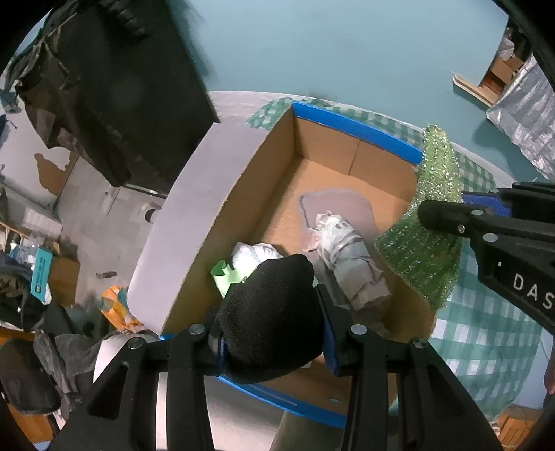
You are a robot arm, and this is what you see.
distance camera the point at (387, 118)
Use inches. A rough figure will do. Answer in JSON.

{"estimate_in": 27}

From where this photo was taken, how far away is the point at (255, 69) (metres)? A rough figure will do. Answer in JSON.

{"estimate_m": 0.67}

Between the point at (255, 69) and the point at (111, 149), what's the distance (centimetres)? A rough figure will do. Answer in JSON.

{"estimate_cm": 64}

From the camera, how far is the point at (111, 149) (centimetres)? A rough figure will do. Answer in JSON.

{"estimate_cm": 57}

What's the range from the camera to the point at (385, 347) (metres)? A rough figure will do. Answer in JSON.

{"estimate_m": 0.06}

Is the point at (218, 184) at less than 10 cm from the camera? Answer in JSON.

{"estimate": false}

